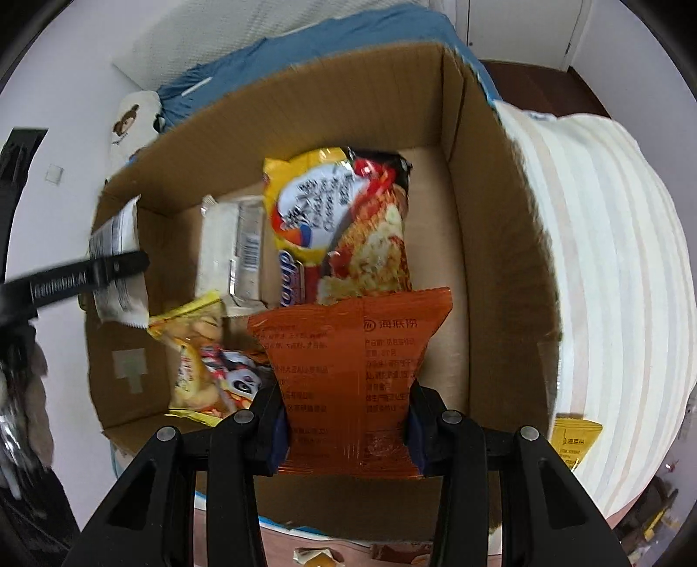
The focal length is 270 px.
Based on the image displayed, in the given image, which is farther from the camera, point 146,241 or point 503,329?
point 146,241

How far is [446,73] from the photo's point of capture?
102 mm

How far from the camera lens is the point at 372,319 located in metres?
0.087

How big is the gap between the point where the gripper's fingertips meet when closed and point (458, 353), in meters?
0.086

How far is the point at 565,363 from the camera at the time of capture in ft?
0.427

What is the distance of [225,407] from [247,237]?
0.453 feet

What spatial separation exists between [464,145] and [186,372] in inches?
9.81

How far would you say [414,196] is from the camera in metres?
0.178

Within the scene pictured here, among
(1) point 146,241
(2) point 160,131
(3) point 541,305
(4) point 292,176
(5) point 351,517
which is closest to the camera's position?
(3) point 541,305

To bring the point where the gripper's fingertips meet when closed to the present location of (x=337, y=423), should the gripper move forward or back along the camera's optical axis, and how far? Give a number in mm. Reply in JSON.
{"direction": "back", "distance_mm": 40}

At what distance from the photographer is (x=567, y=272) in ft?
0.441

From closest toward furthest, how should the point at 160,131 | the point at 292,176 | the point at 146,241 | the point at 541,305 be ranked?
1. the point at 541,305
2. the point at 292,176
3. the point at 146,241
4. the point at 160,131

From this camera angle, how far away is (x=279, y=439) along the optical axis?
0.077m

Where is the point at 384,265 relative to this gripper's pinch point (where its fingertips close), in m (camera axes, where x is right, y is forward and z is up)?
(0.021, 0.026, 0.053)

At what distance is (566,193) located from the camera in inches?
5.30

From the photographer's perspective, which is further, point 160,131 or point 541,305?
point 160,131

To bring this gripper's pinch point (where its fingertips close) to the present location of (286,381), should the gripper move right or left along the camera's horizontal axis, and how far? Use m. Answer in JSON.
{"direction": "left", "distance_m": 0.022}

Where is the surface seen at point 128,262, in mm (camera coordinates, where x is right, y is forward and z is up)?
(-148, 137, 21)

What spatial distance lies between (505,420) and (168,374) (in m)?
0.321

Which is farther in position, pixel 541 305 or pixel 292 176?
pixel 292 176

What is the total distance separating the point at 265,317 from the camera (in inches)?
3.63

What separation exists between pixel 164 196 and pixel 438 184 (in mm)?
253

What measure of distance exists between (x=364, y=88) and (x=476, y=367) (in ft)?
0.611

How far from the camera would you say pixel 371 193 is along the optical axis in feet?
0.521

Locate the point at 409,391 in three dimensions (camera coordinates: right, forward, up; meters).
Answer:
(0.022, 0.088, -0.034)

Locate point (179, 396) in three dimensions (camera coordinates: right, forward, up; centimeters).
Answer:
(-14.1, 18.4, -8.7)

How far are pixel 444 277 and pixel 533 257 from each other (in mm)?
91
